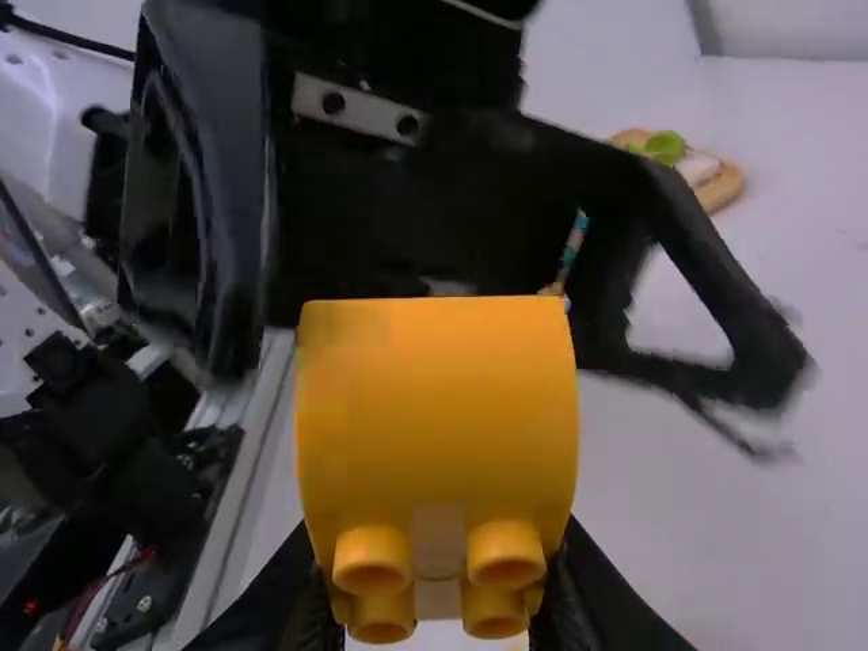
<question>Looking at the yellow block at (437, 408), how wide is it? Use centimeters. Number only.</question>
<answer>3.4</answer>
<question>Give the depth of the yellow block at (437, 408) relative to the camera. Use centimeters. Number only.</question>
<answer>6.3</answer>
